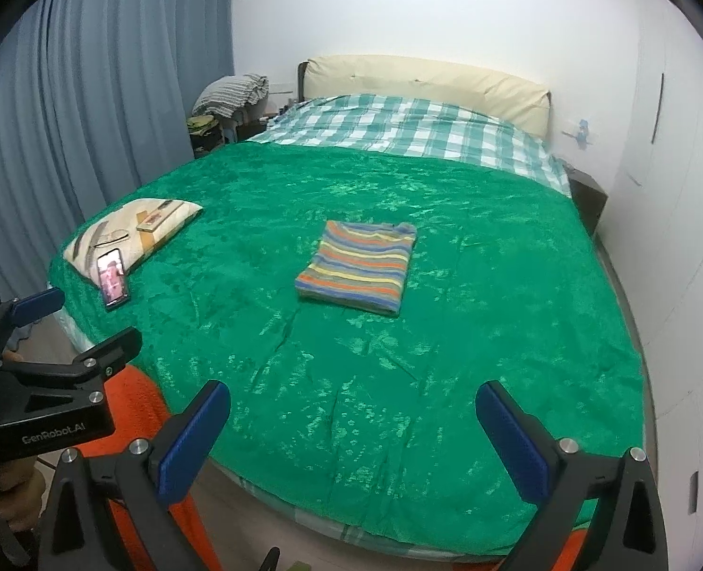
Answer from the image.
**Question:** The point at (500,99) to the point at (298,341), how far? Measure in feet. Digits only.
**Answer:** 5.8

**Question:** How far away does the point at (573,171) sit from the point where this was shot? Measure in feet. Digits only.
**Answer:** 4.5

**Question:** Estimate depth: the point at (298,341). Measure in feet. Digits only.
**Answer:** 1.5

**Question:** Give me the direct distance from the point at (231,240) to the point at (124,187). Measure in feet. Digits only.
**Answer:** 5.3

**Question:** Work out how far the point at (124,187) is from the camera's viewpoint. Measure in feet. Digits only.
**Answer:** 4.9

**Question:** How far is the point at (500,99) from where the picture was taken? Measure in feet. Digits only.
**Answer:** 4.3

**Question:** how far behind the point at (231,240), depth-wise, is the point at (120,202)? Measure in feet. Digits only.
**Answer:** 0.8

**Question:** At what distance from the camera does the point at (357,47) appear? Measure in feet. Digits only.
**Answer:** 5.0

